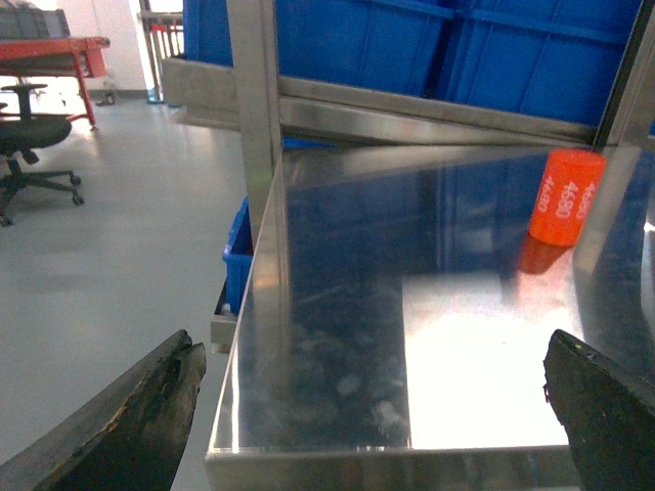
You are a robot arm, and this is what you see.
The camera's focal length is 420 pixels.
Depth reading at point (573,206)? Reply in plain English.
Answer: In camera coordinates, point (573,206) has a depth of 375 millimeters.
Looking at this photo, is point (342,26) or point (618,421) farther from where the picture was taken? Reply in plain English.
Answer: Between point (342,26) and point (618,421), the more distant from the lens is point (342,26).
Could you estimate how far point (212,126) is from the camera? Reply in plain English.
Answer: By my estimate, point (212,126) is 712 millimeters from the camera.
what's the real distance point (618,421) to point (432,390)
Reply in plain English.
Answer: Measured in 3D, the distance from point (618,421) to point (432,390) is 177 millimeters.
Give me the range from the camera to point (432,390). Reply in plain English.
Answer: The z-distance from the camera to point (432,390) is 244 millimeters.
